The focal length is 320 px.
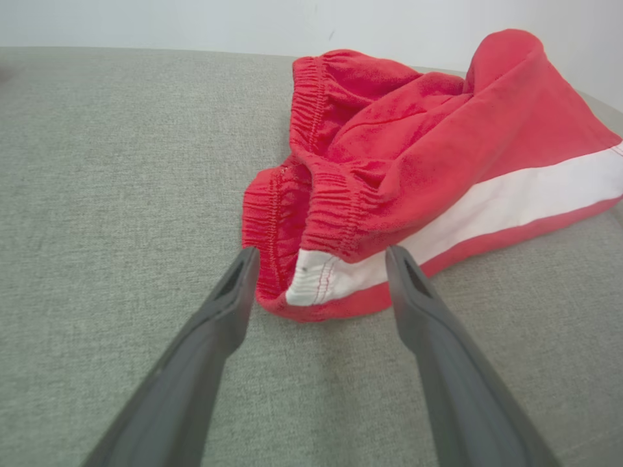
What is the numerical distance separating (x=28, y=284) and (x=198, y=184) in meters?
0.095

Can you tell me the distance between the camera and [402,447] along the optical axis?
0.392 ft

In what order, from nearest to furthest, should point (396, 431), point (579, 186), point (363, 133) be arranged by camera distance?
point (396, 431), point (363, 133), point (579, 186)

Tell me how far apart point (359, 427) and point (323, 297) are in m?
0.054

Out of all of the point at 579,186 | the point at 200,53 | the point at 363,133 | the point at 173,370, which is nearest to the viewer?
the point at 173,370

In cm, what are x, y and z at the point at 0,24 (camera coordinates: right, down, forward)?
(-45.5, -30.7, 45.1)

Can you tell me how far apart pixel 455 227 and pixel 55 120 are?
270 millimetres

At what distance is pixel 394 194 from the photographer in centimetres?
13.7

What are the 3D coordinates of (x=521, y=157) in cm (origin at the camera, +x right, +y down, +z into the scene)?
(14.7, -5.3, 21.7)

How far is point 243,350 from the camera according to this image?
5.26 inches

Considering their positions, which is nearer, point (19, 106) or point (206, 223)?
point (206, 223)

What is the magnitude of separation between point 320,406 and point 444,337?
0.075m

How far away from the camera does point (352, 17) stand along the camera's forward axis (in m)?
0.562

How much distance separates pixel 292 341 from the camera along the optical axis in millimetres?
138

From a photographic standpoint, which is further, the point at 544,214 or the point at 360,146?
the point at 544,214

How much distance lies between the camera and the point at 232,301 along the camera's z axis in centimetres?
8.4

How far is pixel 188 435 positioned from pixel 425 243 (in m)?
0.140

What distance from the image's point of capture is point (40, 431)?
0.109m

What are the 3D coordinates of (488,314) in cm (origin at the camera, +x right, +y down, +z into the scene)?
(9.6, 4.4, 16.4)

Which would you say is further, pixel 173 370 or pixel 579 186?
pixel 579 186

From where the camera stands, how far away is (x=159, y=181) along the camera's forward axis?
18.7 centimetres

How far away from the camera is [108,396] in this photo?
11.8 cm

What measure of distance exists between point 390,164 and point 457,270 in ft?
0.255
